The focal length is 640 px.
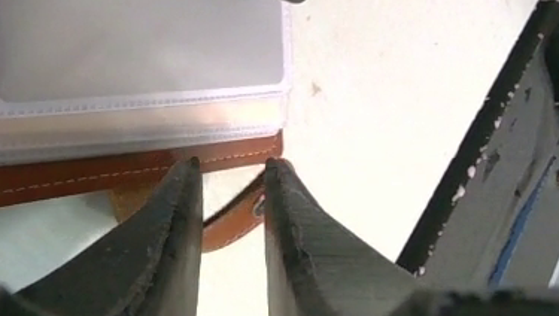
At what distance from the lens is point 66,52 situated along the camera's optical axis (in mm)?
127

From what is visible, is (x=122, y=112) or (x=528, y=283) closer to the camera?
(x=122, y=112)

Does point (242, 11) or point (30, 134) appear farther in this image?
point (242, 11)

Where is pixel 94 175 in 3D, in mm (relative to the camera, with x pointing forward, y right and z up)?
(142, -42, -4)

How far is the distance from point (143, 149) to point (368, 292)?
0.09 m

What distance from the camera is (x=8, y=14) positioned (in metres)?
0.12

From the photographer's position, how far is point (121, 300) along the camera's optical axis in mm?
71

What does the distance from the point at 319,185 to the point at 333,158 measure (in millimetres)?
11

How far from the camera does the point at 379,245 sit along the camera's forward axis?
250mm

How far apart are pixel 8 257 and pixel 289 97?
98 mm

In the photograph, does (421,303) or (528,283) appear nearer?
(421,303)

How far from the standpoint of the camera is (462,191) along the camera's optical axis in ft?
0.96

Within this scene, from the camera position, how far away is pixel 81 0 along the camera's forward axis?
128 millimetres

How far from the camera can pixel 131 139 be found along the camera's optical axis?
0.14 meters

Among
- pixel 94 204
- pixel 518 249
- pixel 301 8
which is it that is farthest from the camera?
pixel 518 249

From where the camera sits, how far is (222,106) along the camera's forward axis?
16.4 centimetres

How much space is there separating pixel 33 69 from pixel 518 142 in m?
0.27

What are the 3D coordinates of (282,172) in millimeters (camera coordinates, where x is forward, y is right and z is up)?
(132, 0, -3)

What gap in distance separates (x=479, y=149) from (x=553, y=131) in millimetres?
88

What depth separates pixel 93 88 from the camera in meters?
0.13

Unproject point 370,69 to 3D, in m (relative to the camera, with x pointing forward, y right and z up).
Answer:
(0.232, 0.032, 0.032)

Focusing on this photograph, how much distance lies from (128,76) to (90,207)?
0.111 ft

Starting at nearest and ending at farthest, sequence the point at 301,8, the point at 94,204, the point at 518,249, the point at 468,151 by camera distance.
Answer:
the point at 94,204 < the point at 301,8 < the point at 468,151 < the point at 518,249
